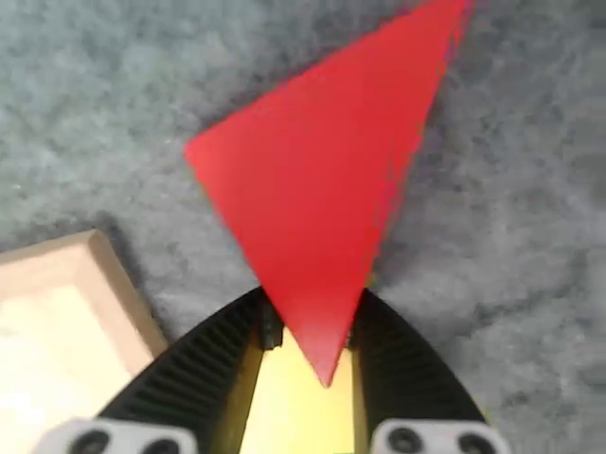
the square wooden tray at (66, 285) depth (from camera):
12 centimetres
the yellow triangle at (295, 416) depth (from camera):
15 centimetres
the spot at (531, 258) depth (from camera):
12 centimetres
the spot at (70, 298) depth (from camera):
12 centimetres
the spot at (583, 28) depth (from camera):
9 centimetres
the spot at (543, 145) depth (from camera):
11 centimetres
